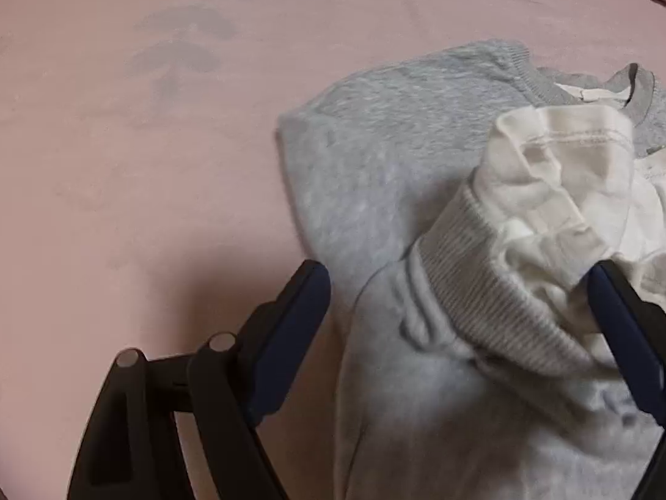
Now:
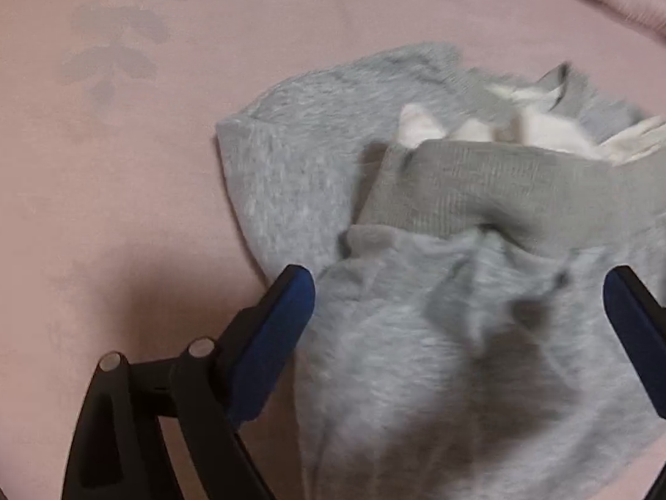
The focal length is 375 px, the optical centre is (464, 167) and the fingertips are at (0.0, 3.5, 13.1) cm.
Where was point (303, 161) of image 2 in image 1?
[363, 155]
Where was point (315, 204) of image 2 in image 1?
[373, 198]
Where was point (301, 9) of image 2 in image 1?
[368, 7]
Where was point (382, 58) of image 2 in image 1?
[449, 55]
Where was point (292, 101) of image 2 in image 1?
[358, 96]
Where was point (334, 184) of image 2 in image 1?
[394, 179]
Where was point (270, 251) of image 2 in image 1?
[325, 243]
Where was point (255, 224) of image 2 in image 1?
[311, 216]
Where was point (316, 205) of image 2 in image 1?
[375, 200]
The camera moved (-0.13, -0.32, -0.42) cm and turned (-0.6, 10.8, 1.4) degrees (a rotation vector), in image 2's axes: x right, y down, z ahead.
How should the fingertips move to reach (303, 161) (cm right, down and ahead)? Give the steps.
In image 1: (363, 155)
Lens distortion: too large to triangulate
Depth ≈ 16.4 cm
Right of the camera ≈ -7.6 cm
Down from the camera ≈ -0.3 cm
Offset = (right, down, depth) - fingertips = (-7.6, -0.3, 16.4) - (0.0, 3.5, 13.1) = (-7.6, -3.8, 3.3) cm
Is that point where the fingertips would close? no
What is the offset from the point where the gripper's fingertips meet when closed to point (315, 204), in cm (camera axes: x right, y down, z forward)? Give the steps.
In image 1: (373, 198)
Lens distortion: too large to triangulate
Depth ≈ 16.0 cm
Right of the camera ≈ -6.8 cm
Down from the camera ≈ 1.7 cm
Offset = (right, down, depth) - fingertips = (-6.8, 1.7, 16.0) - (0.0, 3.5, 13.1) = (-6.8, -1.8, 2.9) cm
Is that point where the fingertips would close? no
